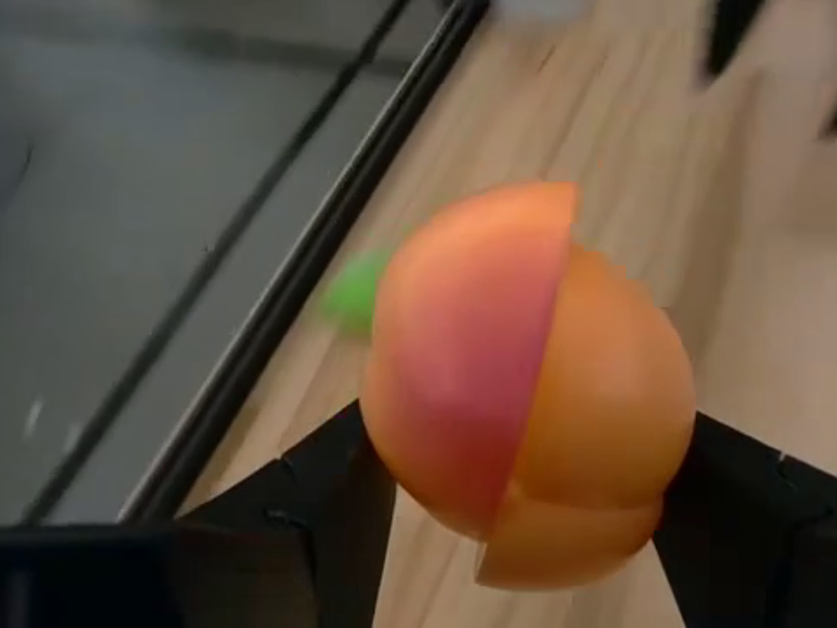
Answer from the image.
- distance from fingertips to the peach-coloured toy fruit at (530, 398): 1.5 in
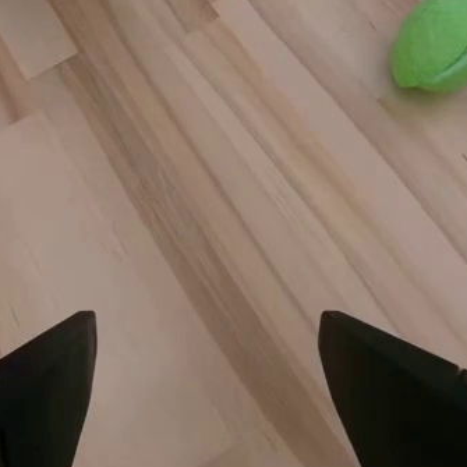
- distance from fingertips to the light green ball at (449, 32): 9.7 in
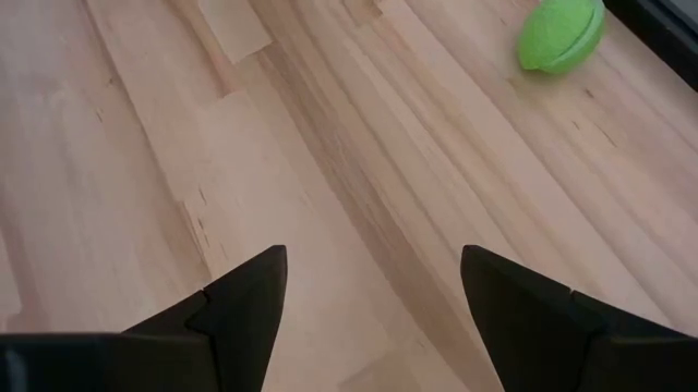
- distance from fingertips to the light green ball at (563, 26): 9.7 in
